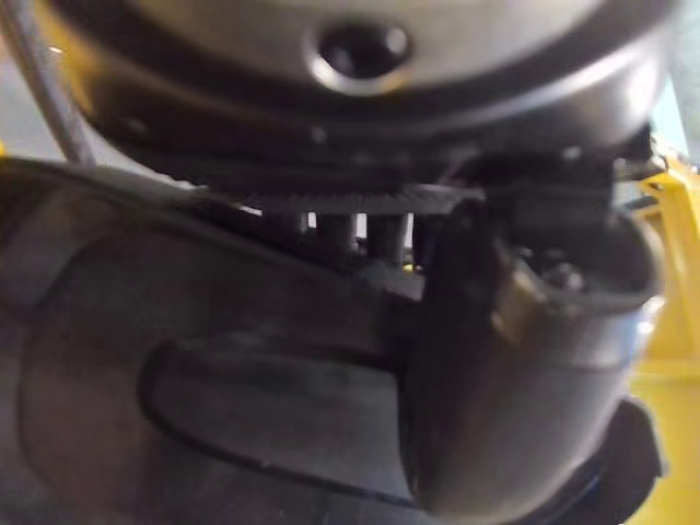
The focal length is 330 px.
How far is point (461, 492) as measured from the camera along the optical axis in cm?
6.5

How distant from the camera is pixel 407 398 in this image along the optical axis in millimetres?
72

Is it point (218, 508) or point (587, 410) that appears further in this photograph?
point (218, 508)

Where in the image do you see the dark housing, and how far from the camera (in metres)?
[218,383], 0.078 metres

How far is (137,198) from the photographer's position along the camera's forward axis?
7.5 cm

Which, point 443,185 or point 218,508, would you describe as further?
point 218,508

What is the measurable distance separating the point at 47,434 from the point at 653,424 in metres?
0.16

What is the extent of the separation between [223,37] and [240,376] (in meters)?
0.07

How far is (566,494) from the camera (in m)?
0.09

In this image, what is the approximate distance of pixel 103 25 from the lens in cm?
3.9

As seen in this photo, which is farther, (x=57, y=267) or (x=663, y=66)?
(x=57, y=267)

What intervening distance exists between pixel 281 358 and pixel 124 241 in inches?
1.81

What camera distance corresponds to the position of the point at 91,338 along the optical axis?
83 mm

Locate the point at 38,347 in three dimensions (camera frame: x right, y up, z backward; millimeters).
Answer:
(-84, -17, -83)

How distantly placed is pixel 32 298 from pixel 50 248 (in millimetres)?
16

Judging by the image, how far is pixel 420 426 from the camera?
0.222 feet

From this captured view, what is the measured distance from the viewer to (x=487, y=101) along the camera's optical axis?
0.04 metres

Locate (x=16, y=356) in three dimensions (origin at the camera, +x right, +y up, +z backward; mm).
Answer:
(-88, -19, -82)
